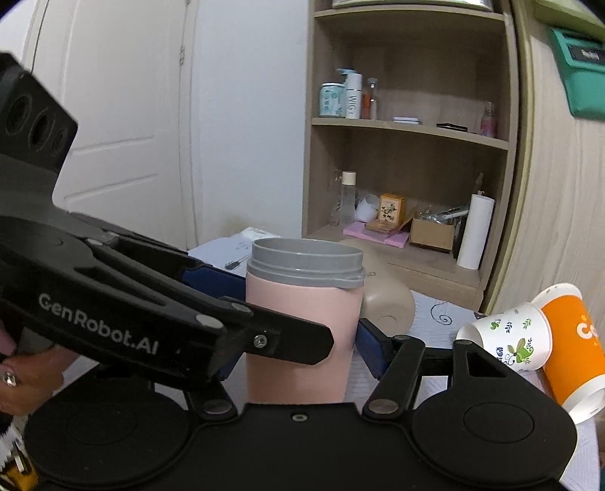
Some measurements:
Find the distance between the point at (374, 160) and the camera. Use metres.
0.834 m
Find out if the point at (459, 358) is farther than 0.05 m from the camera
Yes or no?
yes
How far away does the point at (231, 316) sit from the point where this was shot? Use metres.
0.082 m
